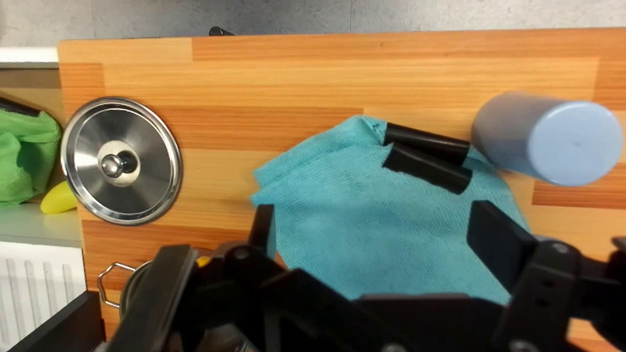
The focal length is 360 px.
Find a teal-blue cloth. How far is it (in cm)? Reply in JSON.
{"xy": [382, 235], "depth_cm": 25.0}
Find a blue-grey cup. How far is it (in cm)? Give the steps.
Position in the image: (572, 142)
Edge pixels: (542, 180), (551, 98)
Size in the image = sqrt((551 - 542)^2 + (180 - 98)^2) = 82 px
Physical size ≈ 4.1 cm
Depth = focal length * physical size / size in the image = 360 * 4.1 / 82 = 18.0 cm
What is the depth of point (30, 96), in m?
0.379
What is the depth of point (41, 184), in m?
0.386
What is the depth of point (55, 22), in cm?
86.9
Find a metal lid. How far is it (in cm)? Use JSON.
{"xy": [122, 162], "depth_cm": 27.3}
